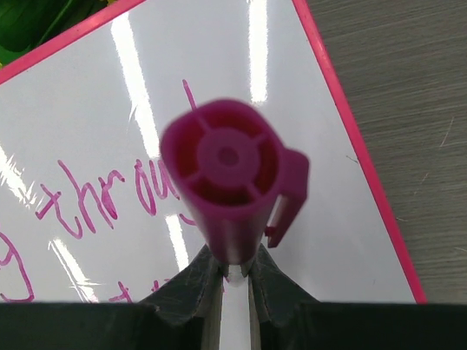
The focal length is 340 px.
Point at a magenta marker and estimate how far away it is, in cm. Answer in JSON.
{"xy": [229, 165], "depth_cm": 6.0}
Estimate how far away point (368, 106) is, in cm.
29.3
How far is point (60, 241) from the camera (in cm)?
19.8
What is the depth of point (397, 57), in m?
0.297
